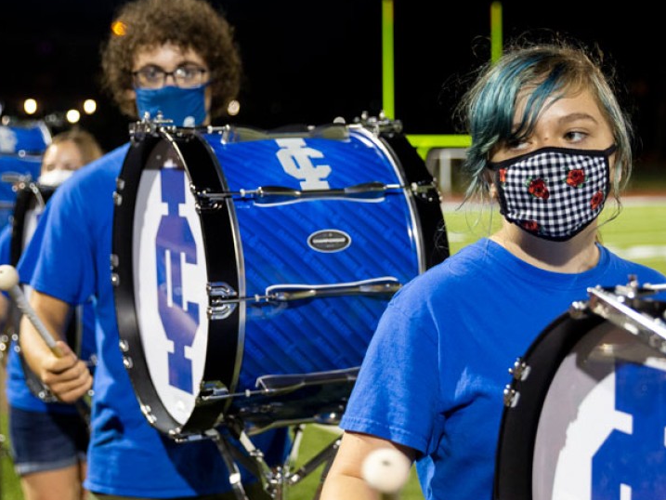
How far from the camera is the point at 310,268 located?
2.55 meters

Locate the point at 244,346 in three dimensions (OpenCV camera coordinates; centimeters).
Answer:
(-19, 21, 250)

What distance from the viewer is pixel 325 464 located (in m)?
2.90

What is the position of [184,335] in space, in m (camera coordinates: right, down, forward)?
(-0.34, 0.20, 2.68)

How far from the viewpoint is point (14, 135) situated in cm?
586

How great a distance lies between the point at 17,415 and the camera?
13.0 feet

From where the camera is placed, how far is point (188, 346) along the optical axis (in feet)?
8.69

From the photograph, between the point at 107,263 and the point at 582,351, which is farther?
the point at 107,263

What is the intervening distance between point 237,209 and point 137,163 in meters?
0.46

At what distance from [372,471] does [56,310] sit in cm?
193

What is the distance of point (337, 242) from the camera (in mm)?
2597

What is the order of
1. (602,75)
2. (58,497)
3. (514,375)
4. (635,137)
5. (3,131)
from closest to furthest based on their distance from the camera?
(514,375) < (602,75) < (635,137) < (58,497) < (3,131)

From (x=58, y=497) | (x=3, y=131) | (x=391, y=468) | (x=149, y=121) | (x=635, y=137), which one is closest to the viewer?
(x=391, y=468)

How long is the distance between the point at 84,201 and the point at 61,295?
0.84 feet

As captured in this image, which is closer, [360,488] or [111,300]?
[360,488]

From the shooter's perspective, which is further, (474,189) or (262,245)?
(262,245)

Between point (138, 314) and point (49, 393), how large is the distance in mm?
1047

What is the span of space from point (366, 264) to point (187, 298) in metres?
0.42

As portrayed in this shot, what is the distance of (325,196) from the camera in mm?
2624

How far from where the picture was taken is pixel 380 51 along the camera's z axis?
2571 cm

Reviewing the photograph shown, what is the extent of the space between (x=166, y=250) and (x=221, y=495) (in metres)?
0.69

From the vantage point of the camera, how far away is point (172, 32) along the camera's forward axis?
3.48 metres

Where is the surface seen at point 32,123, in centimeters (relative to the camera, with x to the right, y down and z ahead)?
(-153, -65, 598)
